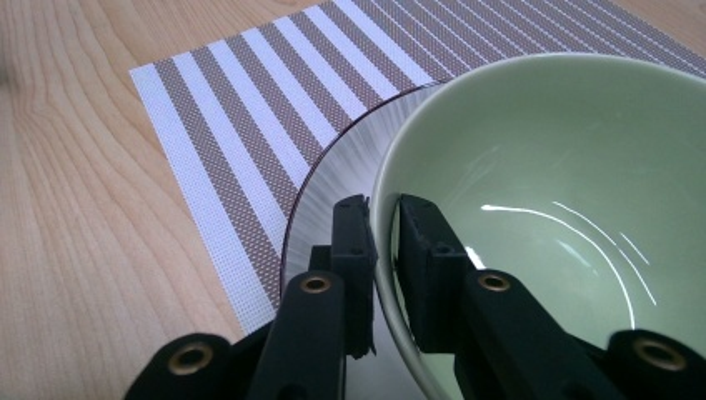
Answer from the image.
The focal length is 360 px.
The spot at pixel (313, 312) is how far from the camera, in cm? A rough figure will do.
6 cm.
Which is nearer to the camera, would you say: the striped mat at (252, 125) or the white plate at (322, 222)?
The white plate.
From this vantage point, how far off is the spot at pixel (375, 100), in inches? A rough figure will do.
8 in.
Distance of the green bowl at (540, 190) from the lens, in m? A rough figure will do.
0.16 m.
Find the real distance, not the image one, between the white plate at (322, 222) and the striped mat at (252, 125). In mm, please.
85 mm.
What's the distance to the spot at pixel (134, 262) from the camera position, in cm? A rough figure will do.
16 cm.
